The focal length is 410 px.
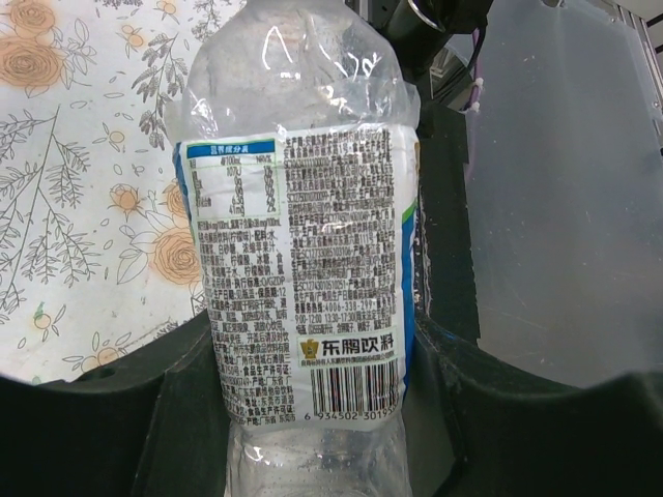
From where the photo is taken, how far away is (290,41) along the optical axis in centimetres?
9.2

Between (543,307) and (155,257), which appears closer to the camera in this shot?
(155,257)

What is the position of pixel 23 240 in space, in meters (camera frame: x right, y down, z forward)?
(-0.179, -0.007, 0.240)

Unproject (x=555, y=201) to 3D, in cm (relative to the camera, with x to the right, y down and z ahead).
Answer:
(26.4, -5.8, 45.8)

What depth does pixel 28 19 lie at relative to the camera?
285 millimetres

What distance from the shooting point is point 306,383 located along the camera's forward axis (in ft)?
0.305

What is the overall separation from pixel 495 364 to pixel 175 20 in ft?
1.204

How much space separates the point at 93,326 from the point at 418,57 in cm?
36.8

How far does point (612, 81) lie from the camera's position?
0.612 metres

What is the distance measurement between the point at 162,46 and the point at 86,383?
12.93 inches

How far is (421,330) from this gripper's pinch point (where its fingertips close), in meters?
0.052

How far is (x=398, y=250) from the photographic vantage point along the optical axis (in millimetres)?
92

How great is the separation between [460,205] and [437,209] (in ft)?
0.098

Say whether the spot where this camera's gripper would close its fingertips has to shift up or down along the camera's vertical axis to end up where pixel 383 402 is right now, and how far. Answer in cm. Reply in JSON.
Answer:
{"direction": "down", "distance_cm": 1.7}

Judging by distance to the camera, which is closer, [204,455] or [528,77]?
[204,455]

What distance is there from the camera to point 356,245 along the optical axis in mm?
89

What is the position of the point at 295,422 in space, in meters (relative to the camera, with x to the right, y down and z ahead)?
(-0.006, 0.040, 0.095)

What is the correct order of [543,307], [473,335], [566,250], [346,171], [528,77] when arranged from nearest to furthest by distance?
[346,171] < [473,335] < [543,307] < [566,250] < [528,77]

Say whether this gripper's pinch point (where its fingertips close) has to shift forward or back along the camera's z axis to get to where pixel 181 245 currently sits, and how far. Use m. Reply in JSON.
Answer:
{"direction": "forward", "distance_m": 0.127}

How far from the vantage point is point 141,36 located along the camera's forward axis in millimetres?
316

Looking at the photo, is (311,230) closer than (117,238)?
Yes

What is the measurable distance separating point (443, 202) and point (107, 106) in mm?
292

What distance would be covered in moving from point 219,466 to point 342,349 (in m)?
0.051

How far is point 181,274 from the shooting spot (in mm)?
270

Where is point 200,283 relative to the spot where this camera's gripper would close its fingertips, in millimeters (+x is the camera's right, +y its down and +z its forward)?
(-81, 3, 123)

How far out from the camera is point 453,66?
466 mm

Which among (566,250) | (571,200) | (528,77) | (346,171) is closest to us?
(346,171)
